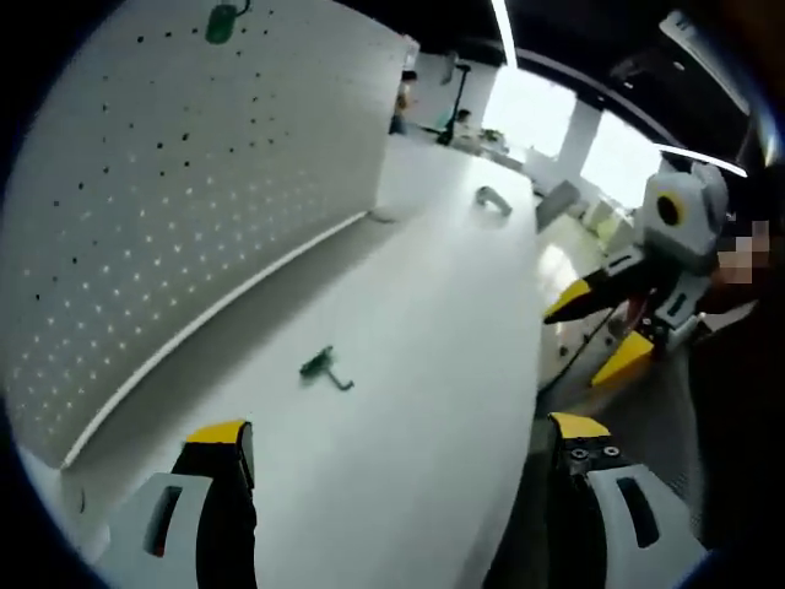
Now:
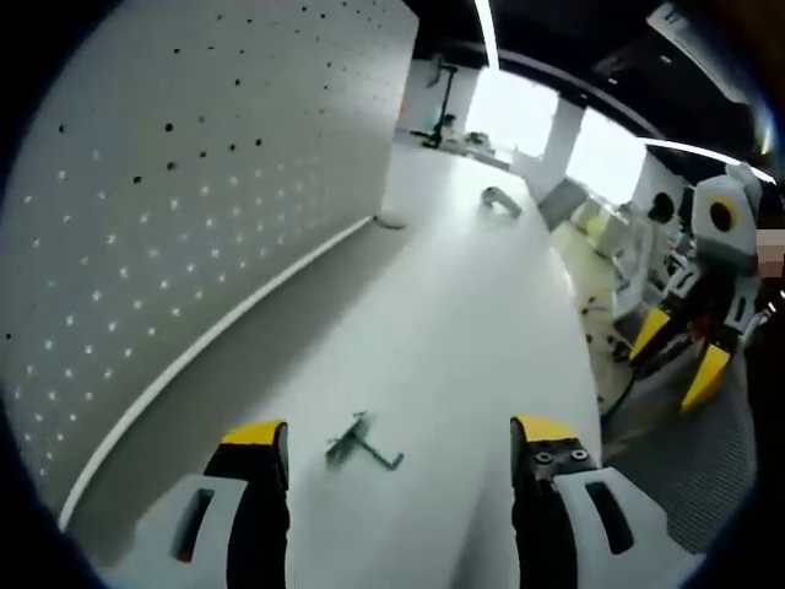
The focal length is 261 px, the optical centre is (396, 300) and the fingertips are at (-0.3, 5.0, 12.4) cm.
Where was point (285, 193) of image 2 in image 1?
[281, 191]
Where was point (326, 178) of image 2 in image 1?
[322, 177]
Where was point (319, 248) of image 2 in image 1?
[310, 242]
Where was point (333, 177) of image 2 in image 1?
[328, 176]
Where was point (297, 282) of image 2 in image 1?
[288, 271]
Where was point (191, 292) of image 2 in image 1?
[200, 277]
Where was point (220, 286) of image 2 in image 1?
[221, 273]
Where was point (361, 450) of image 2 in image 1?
[324, 375]
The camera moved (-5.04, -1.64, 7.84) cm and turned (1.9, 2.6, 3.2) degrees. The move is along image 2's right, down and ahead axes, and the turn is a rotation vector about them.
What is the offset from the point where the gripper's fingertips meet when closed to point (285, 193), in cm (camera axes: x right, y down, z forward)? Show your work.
In image 1: (281, 191)
Lens distortion: too large to triangulate
Estimated depth ≈ 21.6 cm
Right of the camera ≈ -10.5 cm
Down from the camera ≈ -10.1 cm
From the fingertips = (right, down, depth) - fingertips = (-10.5, -10.1, 21.6) - (-0.3, 5.0, 12.4) = (-10.2, -15.1, 9.2) cm
Between the fingers? no
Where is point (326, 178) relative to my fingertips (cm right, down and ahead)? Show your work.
In image 1: (322, 177)
Lens distortion: too large to triangulate
Estimated depth ≈ 26.5 cm
Right of the camera ≈ -7.8 cm
Down from the camera ≈ -13.7 cm
From the fingertips = (right, down, depth) - fingertips = (-7.8, -13.7, 26.5) - (-0.3, 5.0, 12.4) = (-7.5, -18.7, 14.1) cm
Between the fingers? no
